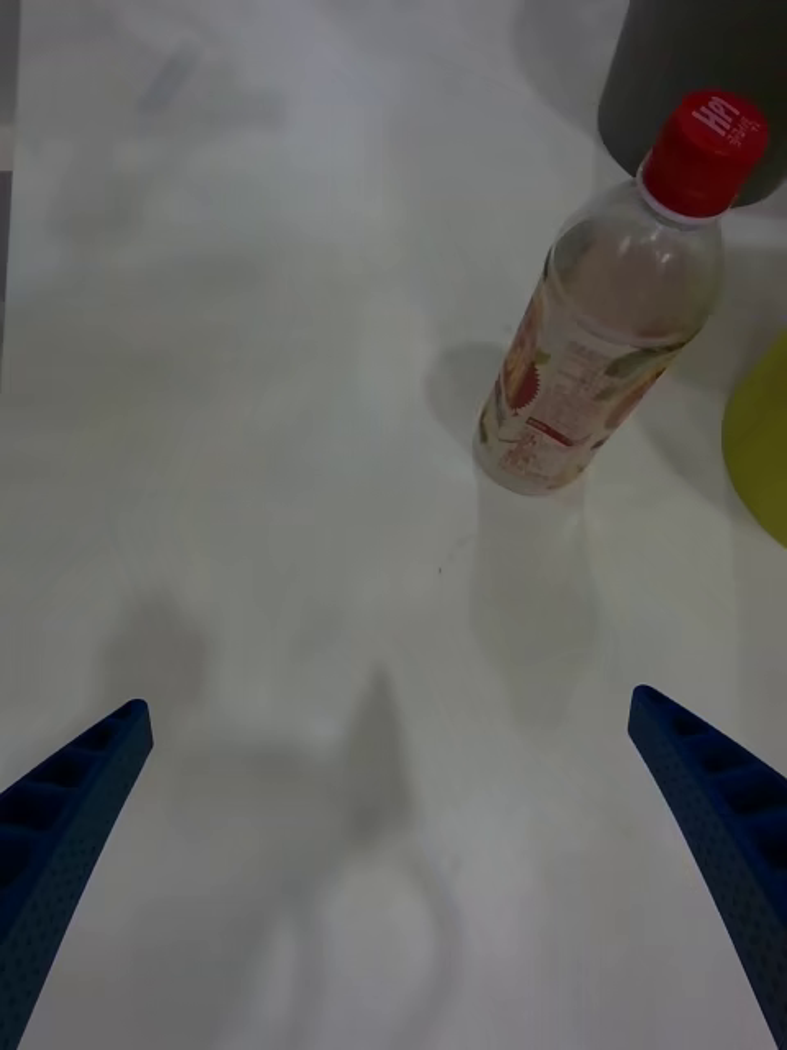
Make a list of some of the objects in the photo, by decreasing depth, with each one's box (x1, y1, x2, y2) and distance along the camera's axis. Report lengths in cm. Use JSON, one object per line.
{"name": "dark gray cylindrical container", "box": [598, 0, 787, 203], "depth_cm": 41.0}
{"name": "plastic bottle", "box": [475, 90, 767, 494], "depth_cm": 22.7}

